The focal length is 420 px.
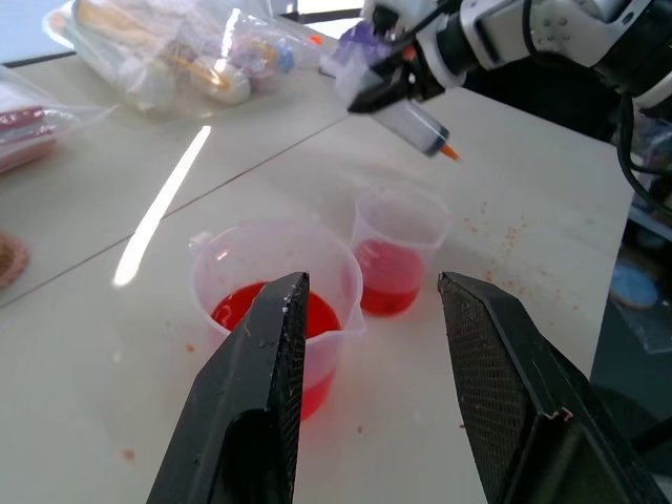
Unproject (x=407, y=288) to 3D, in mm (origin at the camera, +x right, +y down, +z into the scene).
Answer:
(59, 28, 337)

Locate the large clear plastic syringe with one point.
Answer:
[415, 125]

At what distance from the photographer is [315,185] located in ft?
1.54

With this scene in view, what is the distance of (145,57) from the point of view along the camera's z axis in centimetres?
50.4

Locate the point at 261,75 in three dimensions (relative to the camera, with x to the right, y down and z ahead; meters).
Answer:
(-0.101, -0.249, 0.572)

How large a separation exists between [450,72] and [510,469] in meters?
0.34

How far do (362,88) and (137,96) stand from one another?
0.922 feet

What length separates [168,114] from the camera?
51.7 centimetres

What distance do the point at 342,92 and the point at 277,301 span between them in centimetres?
35.5

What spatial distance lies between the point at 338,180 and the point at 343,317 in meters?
0.26

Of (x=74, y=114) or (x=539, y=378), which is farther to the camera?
(x=74, y=114)

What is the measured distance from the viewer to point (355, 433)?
0.27 m

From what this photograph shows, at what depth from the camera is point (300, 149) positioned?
52.1 cm

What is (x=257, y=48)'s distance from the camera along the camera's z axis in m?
0.57

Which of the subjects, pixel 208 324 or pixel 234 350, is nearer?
pixel 234 350

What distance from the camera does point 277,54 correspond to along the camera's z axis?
1.923ft

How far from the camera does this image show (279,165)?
490mm

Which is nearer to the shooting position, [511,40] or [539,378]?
[539,378]
